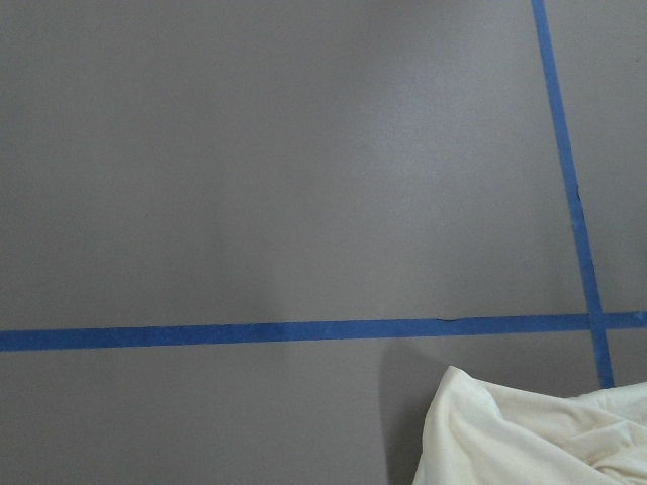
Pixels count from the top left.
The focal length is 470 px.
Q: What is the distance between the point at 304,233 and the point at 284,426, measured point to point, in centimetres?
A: 10 cm
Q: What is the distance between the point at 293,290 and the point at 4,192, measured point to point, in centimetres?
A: 16 cm
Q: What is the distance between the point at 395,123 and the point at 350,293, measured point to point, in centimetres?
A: 11 cm
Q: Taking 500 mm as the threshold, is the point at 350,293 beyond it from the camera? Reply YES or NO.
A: NO
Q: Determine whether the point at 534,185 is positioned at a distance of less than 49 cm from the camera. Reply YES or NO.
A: YES
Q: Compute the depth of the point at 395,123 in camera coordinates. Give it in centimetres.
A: 29 cm
